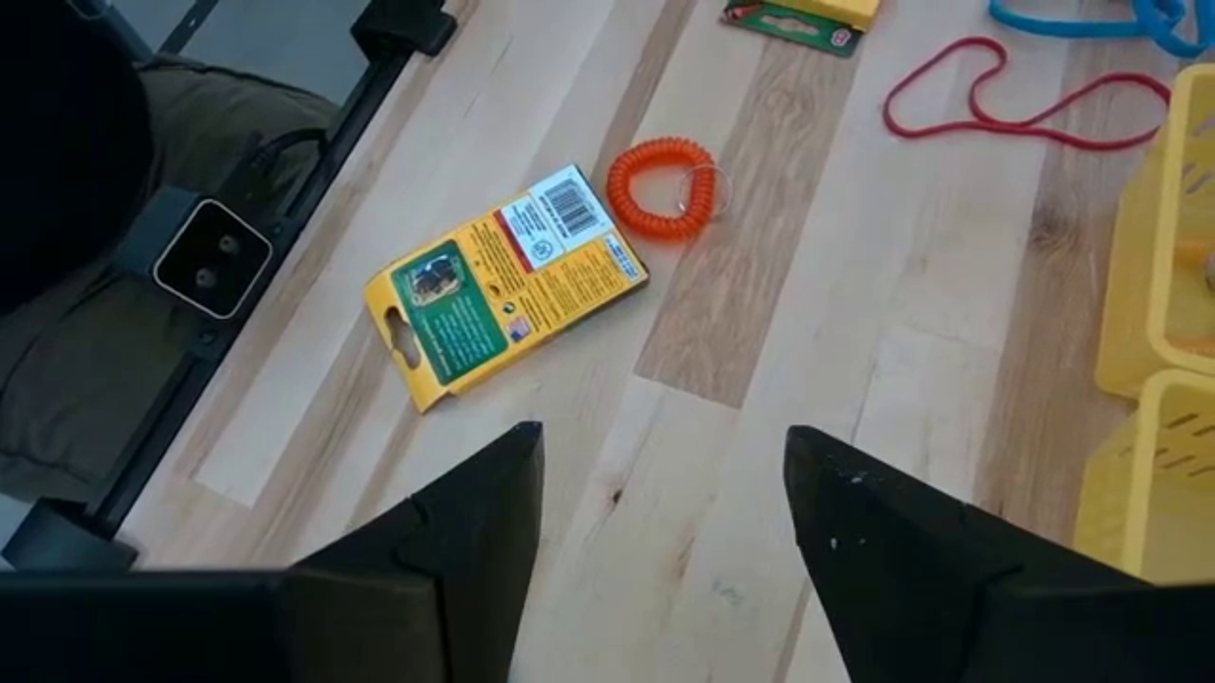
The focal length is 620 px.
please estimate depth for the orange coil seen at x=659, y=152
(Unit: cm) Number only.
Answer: 28.9
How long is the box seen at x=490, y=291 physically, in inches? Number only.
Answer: 4.4
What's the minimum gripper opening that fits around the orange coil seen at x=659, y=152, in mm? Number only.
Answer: 49
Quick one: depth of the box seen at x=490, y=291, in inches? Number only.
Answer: 10.6
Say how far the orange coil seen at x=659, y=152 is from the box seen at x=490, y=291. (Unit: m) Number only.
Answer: 0.103
